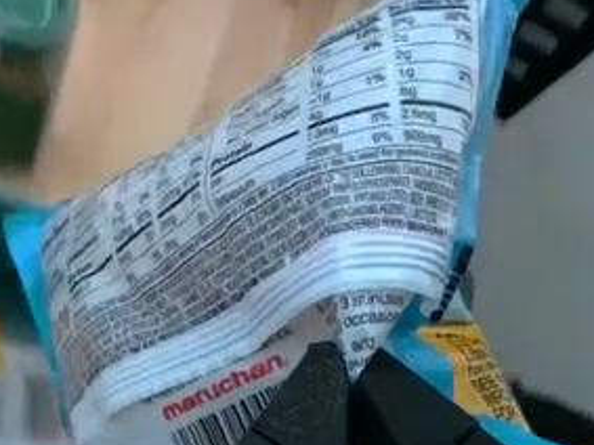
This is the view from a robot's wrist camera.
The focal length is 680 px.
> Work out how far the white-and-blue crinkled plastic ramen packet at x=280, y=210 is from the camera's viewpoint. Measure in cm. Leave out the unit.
12.0
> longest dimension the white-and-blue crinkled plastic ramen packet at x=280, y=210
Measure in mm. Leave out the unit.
100
